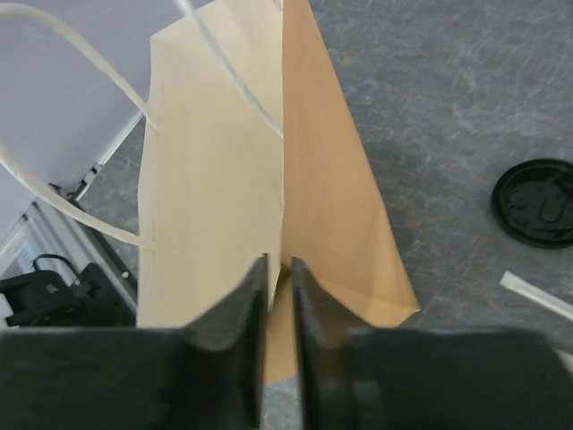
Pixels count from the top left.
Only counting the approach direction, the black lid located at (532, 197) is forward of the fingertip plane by 0.160 m.
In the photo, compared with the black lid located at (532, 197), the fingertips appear lower.
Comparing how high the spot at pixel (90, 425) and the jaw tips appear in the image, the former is lower.
